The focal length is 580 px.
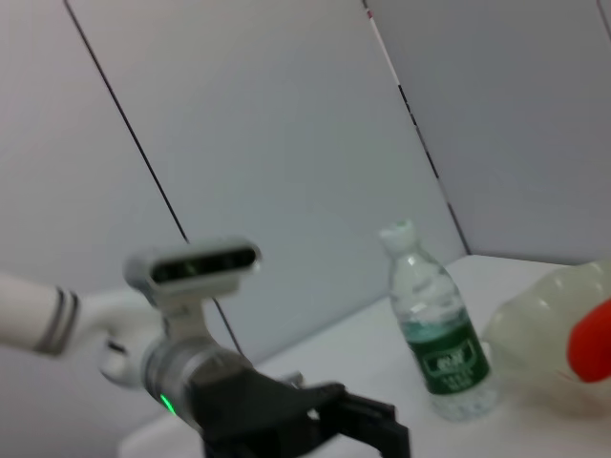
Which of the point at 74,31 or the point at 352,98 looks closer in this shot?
the point at 74,31

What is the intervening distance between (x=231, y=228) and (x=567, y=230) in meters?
0.452

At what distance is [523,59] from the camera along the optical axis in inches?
25.52

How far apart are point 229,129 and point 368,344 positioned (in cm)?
36.3

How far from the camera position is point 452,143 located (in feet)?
2.791

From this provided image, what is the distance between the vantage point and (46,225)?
2.546 ft

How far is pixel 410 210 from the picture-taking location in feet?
3.028

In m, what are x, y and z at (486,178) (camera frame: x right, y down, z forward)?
(0.245, -0.073, 0.817)

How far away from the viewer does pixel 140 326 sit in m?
0.482

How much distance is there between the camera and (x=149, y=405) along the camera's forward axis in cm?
82.3

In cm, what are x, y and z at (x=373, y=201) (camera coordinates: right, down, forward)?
(9.7, -4.5, 90.6)

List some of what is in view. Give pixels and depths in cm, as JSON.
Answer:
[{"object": "plate", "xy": [544, 320], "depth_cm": 54.6}, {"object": "bottle", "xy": [434, 338], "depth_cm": 48.2}]

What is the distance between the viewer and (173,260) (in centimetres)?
41.1

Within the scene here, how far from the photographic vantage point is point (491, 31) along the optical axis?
0.673 meters

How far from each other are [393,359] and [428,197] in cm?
33.2

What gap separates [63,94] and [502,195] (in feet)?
1.987

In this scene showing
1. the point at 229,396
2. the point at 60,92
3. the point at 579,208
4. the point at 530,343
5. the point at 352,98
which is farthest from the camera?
the point at 352,98

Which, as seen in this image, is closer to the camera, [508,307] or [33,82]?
[508,307]
